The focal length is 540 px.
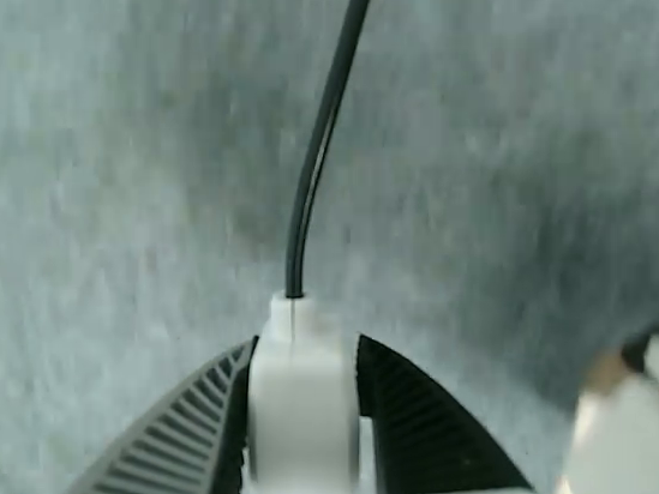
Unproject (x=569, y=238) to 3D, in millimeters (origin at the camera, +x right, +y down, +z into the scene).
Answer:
(82, -3, 187)

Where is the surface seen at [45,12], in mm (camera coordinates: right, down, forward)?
(-91, -75, 174)

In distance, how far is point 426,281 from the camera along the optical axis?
197 millimetres

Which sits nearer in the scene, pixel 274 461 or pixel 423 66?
pixel 274 461

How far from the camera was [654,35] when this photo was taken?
0.162 m

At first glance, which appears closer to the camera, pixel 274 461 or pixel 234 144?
pixel 274 461

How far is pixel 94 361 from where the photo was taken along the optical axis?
0.220 metres

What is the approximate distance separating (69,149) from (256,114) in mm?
68

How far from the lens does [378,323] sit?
0.204m

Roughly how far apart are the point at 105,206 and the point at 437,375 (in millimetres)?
139

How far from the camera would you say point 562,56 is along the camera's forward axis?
0.550ft

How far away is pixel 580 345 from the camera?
0.659 feet

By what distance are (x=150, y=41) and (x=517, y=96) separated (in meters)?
0.117

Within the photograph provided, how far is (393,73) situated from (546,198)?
0.066m

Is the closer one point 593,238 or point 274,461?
point 274,461

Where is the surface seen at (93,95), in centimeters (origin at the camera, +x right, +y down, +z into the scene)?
(-7.9, -5.1, 18.2)

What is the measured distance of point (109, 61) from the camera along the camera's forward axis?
0.583 ft

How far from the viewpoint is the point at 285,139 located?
18.0cm

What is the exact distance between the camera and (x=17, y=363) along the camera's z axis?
8.90 inches

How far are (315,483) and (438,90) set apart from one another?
0.123m

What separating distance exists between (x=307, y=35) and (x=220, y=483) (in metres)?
0.134
